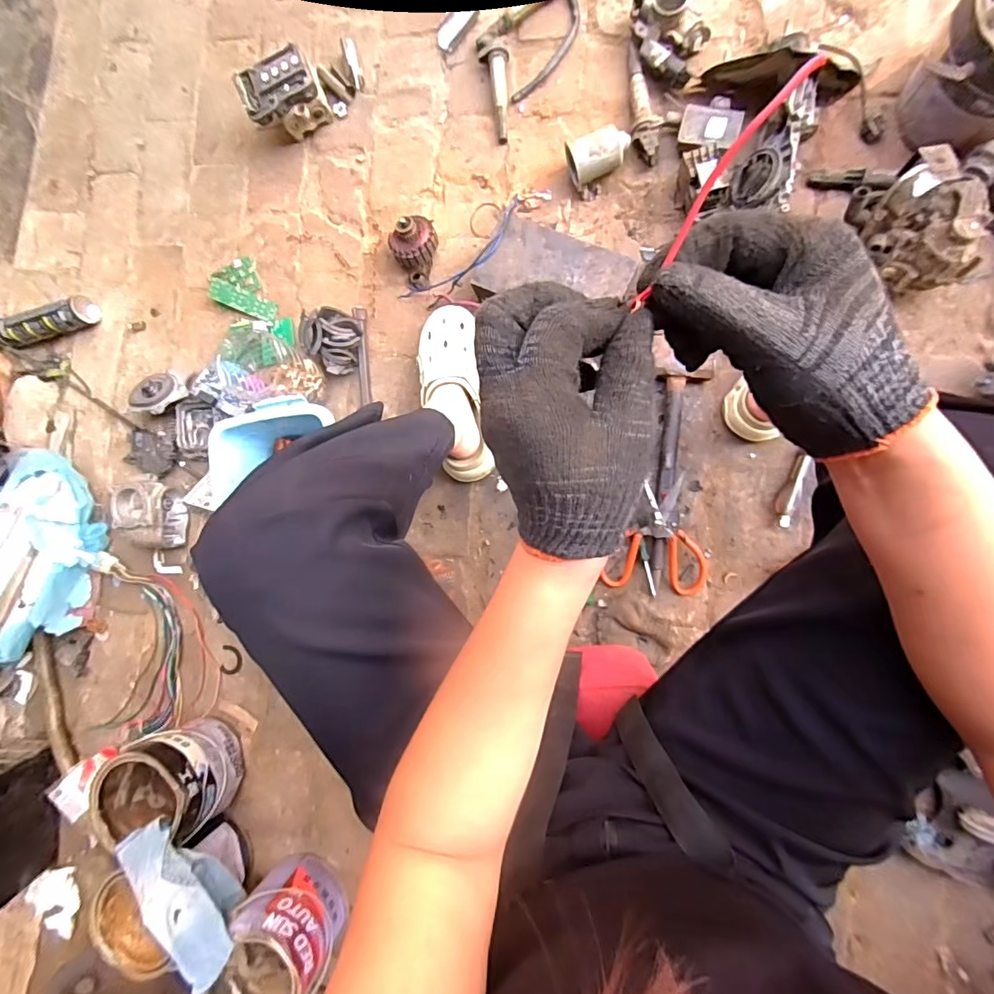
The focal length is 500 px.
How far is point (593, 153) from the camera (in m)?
0.726
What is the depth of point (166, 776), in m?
0.736
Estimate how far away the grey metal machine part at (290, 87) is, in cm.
81.1
